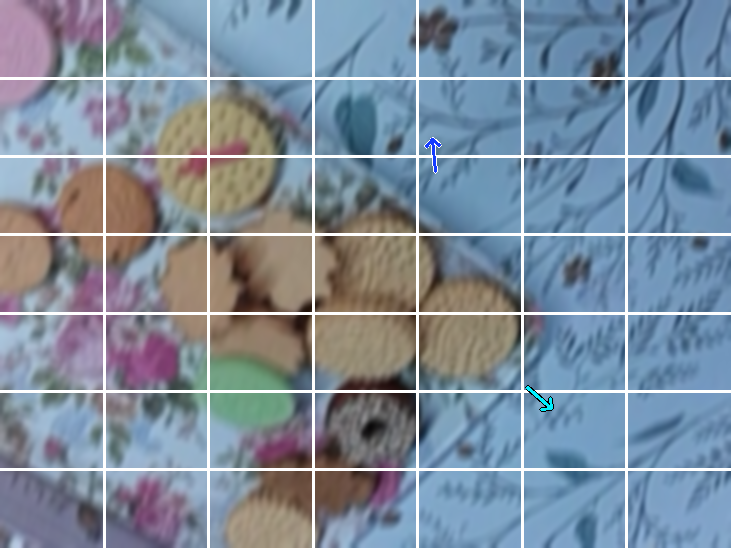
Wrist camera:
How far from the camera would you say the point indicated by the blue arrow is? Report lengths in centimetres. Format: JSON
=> {"result_cm": 30.4}
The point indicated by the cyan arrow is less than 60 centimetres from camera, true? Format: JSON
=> {"result": true}
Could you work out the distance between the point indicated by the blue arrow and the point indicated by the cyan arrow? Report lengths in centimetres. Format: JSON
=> {"result_cm": 15.1}
